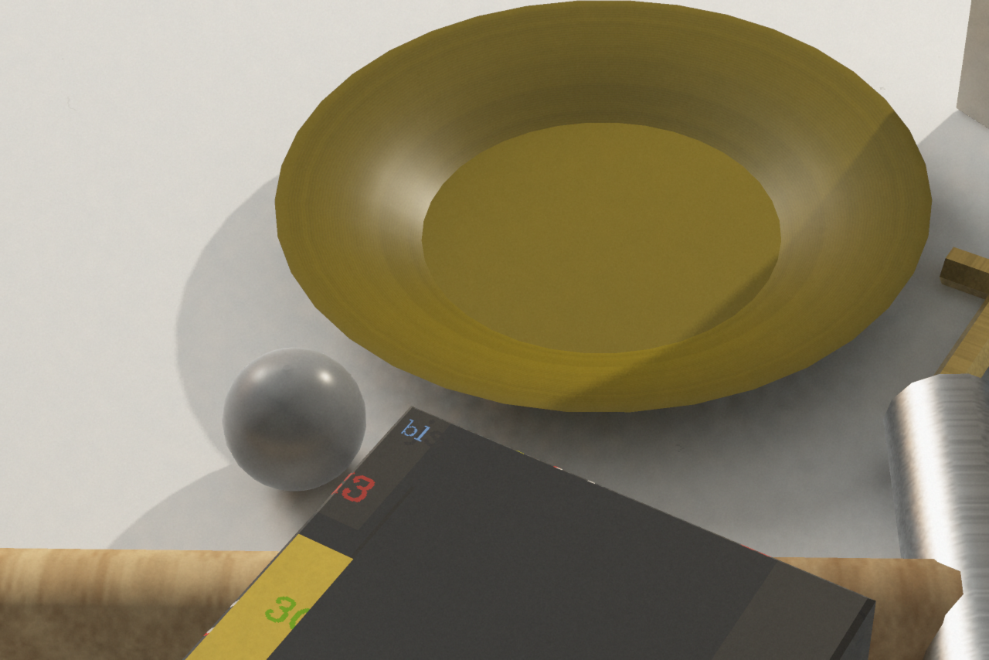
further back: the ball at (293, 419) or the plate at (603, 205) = the plate
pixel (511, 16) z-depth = 538 mm
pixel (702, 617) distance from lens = 242 mm
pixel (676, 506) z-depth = 434 mm
